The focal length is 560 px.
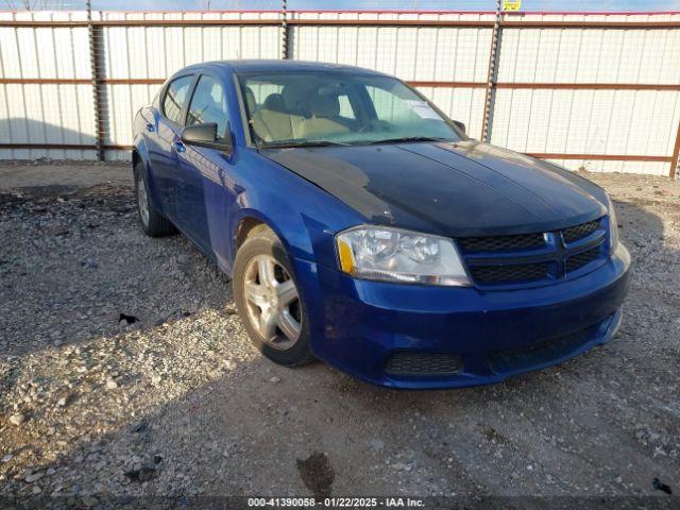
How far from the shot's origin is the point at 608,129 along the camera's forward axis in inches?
429

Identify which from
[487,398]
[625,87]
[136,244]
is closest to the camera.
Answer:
[487,398]

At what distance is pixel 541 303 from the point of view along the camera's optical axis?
237cm

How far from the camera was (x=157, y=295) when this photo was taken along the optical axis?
411 centimetres

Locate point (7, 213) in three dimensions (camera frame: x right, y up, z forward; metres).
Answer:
(-3.83, 0.48, 6.46)

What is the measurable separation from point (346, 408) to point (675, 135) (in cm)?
1076

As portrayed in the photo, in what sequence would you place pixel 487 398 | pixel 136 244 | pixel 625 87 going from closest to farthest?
pixel 487 398 → pixel 136 244 → pixel 625 87

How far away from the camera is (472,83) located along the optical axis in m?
11.0

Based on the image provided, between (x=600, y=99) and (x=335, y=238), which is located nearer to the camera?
(x=335, y=238)

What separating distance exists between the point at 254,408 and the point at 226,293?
1.57m

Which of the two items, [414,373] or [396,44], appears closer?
[414,373]

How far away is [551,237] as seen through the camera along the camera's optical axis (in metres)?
2.50

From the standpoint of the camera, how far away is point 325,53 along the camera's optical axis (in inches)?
432

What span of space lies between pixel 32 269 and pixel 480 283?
3.86 meters

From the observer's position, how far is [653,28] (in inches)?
410

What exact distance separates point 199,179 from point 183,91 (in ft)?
4.14

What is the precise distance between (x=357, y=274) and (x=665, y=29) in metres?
10.9

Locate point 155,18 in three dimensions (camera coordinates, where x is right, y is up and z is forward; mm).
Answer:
(-3631, 4657, 11039)

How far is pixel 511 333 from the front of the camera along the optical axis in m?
2.35

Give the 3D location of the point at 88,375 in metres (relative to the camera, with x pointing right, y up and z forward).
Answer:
(-1.33, -0.64, 2.96)

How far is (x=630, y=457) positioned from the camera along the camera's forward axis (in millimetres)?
2432

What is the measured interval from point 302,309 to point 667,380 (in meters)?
2.03

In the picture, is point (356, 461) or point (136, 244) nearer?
point (356, 461)
